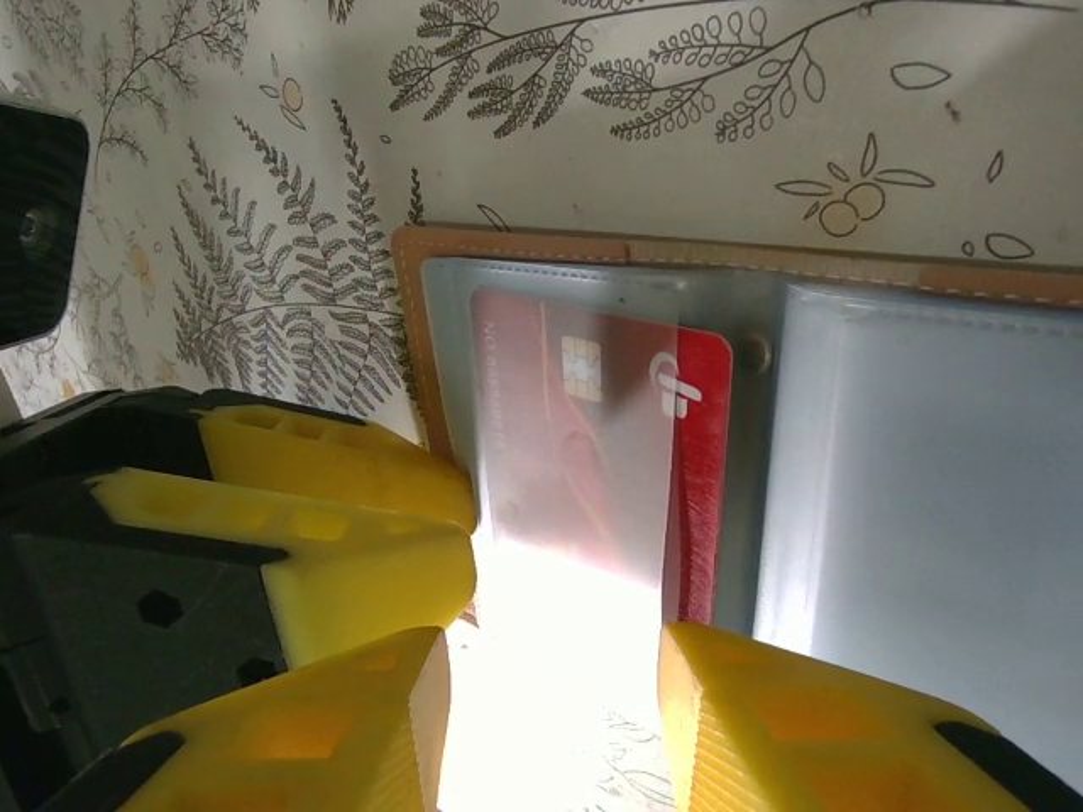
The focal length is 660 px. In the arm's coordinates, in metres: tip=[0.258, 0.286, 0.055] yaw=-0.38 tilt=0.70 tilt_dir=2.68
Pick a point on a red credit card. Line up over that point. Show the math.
Red credit card: pixel (588, 389)
Where the gripper would land: (681, 542)
Offset right in the image: about -0.021 m
Offset up in the image: about 0.025 m
Image right, in the arm's axes = (cos(yaw), sin(yaw)) = (cos(-0.38), sin(-0.38)) = (0.929, -0.371)
Image up, in the arm's axes = (-sin(yaw), cos(yaw)) = (0.371, 0.929)
Move = offset right * image right + offset up * image up = -0.021 * (0.929, -0.371) + 0.025 * (0.371, 0.929) = (-0.010, 0.031) m
New position = tip + move = (0.258, 0.286) + (-0.010, 0.031) = (0.248, 0.317) m
Length of the move = sqrt((-0.010)^2 + 0.031^2) = 0.033 m
Lined up to begin with (within 0.02 m)? 0.033 >= 0.02, so no
